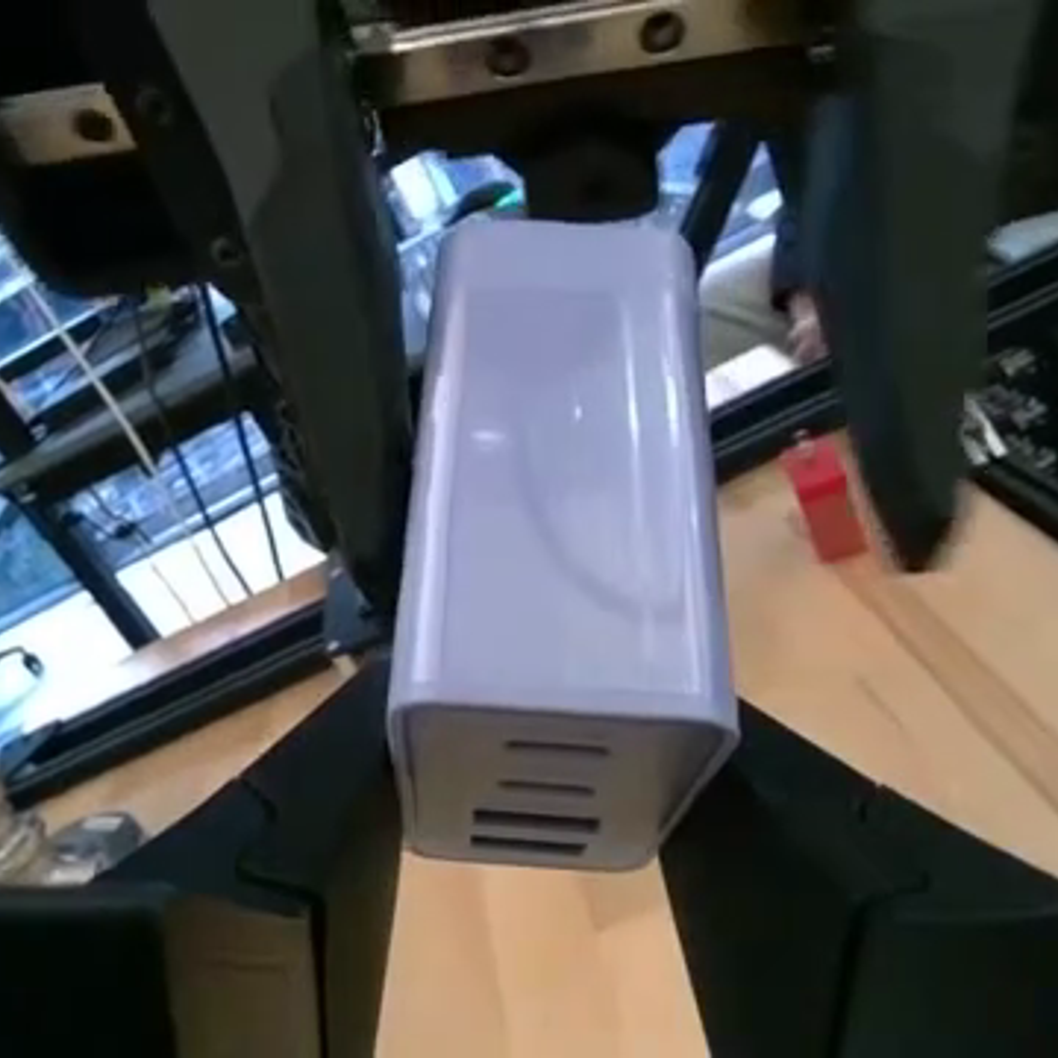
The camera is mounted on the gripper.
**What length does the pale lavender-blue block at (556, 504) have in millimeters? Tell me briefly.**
I'd guess 69 mm.

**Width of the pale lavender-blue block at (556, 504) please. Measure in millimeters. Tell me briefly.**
Something like 26 mm.

